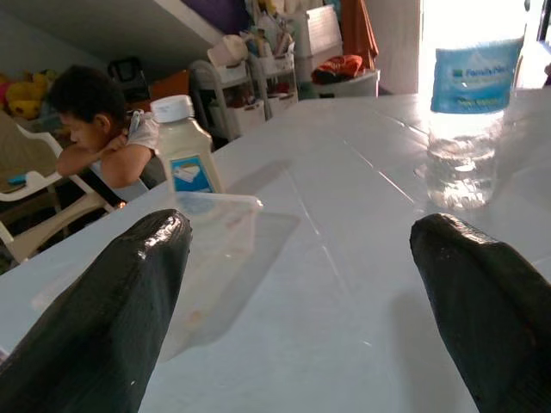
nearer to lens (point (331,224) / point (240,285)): Point (240,285)
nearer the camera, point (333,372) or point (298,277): Point (333,372)
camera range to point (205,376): 207 mm
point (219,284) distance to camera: 279 mm
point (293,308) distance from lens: 244 mm
